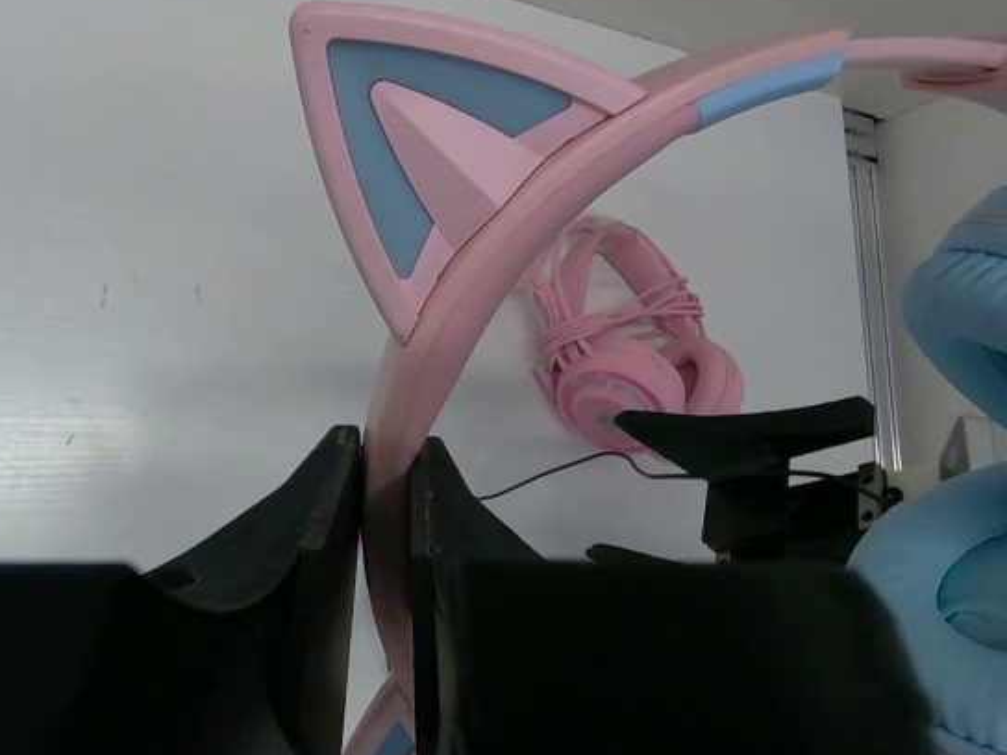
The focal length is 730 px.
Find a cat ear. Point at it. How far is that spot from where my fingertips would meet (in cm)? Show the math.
Where the fingertips would meet: pixel (385, 445), depth ≈ 14.9 cm
Cat ear: pixel (434, 111), depth ≈ 10.9 cm
Ahead = object depth − fingertip depth = 10.9 − 14.9 = -4.0 cm
Right of the fingertips ≈ 0.9 cm
Down from the fingertips ≈ -5.4 cm
Distance = √(ahead² + right² + down²) = √((-4.0)² + 0.9² + (-5.4)²) = 6.8 cm
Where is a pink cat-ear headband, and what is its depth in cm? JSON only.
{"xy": [465, 139], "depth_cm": 11.0}
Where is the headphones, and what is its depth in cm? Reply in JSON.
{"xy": [606, 371], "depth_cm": 56.5}
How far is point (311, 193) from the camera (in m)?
0.58
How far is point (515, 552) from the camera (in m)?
0.08
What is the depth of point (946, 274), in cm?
14.1
